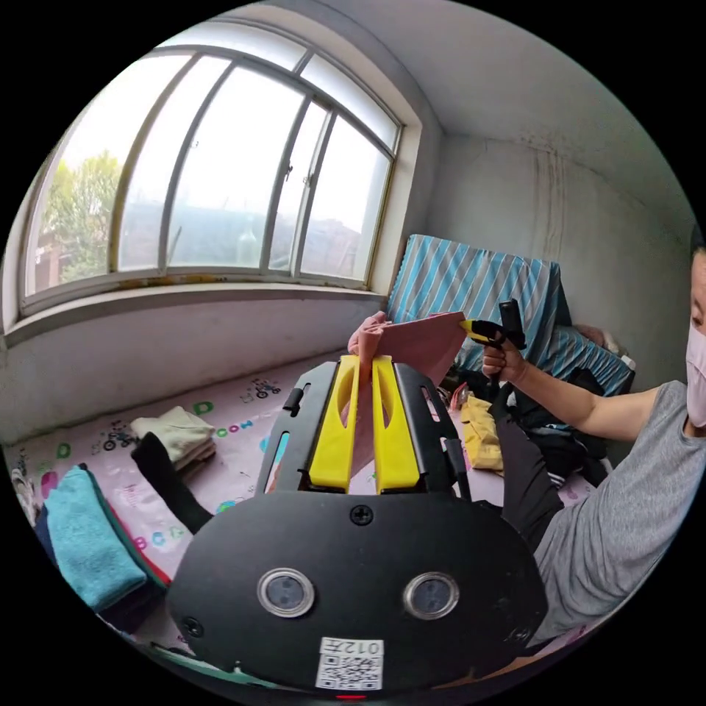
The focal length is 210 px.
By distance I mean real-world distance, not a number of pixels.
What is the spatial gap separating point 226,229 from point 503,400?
6.564ft

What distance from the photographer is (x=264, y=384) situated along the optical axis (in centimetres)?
114.1

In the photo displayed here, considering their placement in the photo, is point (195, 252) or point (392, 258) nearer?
point (195, 252)

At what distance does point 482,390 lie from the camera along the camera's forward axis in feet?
4.56

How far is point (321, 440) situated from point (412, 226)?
2461mm

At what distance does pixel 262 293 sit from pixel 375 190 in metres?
1.70

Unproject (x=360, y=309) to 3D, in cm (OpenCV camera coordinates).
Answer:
(5.2, -45.8, 185.6)

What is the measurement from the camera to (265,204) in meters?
1.04

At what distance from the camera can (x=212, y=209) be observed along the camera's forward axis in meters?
0.81

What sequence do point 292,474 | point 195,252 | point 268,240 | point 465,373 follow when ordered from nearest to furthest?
point 292,474, point 195,252, point 268,240, point 465,373

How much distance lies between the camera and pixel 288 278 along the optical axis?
4.507ft

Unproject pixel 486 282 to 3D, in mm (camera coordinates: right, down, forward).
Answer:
(1070, -630, 1424)

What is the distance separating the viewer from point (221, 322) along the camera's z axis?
2.978ft

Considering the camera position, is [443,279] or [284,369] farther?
[443,279]

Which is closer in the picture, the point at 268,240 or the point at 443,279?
the point at 268,240

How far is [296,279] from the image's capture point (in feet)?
4.70

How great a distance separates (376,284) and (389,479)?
2.28 meters

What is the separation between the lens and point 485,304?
1450mm

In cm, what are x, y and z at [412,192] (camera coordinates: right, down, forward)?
(60.6, -175.3, 170.5)

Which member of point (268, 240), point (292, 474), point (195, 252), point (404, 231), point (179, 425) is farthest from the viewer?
point (404, 231)

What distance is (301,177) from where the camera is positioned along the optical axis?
1.13 metres

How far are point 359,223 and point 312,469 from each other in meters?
2.20

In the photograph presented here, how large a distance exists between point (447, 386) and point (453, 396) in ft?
0.28
